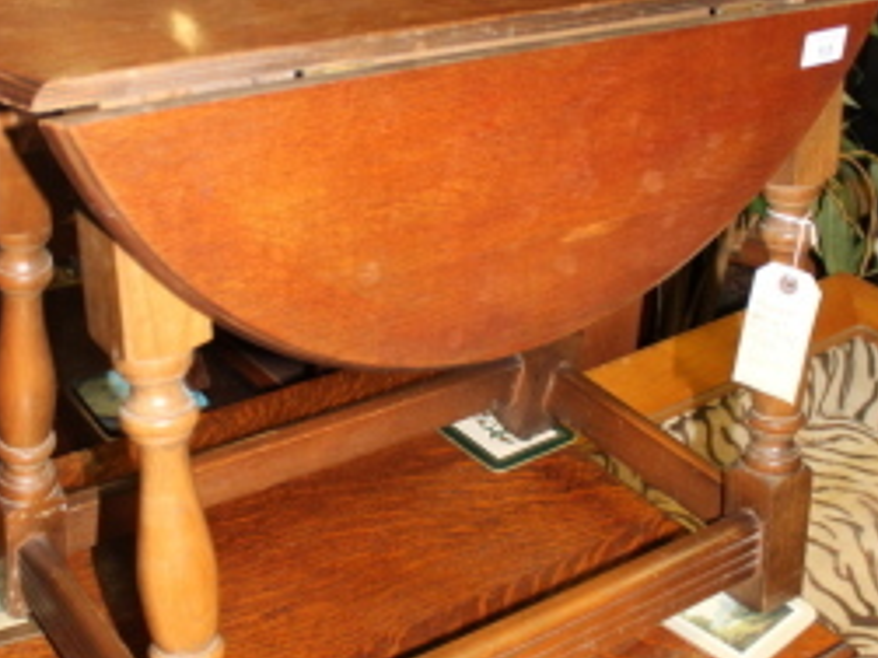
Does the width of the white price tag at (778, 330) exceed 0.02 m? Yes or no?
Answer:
Yes.
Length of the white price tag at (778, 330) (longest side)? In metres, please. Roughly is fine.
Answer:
0.08 m.
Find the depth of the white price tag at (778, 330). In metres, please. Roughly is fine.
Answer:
1.33 m.
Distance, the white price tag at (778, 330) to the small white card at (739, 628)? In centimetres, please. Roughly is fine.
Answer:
21 cm.
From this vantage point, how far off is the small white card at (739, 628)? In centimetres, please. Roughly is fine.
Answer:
139 cm.
